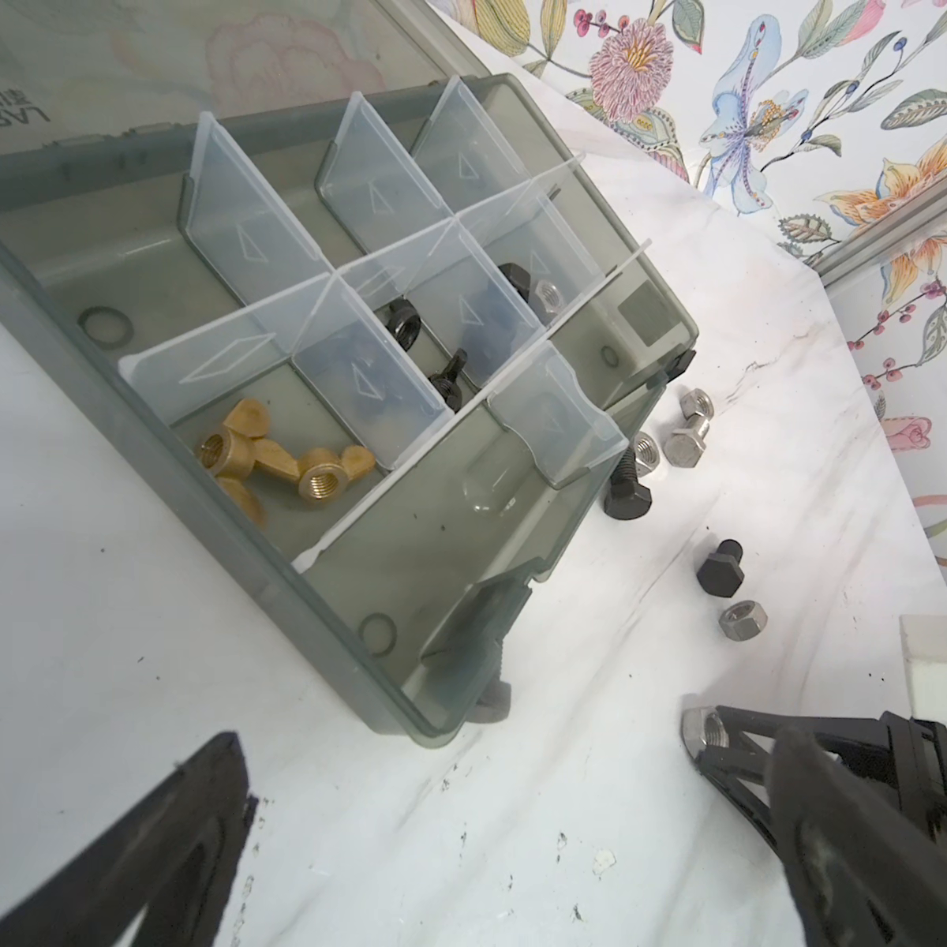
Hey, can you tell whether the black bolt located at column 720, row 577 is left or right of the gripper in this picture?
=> right
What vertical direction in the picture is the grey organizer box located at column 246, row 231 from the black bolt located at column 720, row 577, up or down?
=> up
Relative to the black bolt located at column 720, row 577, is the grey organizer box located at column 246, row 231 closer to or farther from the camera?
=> closer
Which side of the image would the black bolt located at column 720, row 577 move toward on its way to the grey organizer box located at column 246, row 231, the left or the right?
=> left
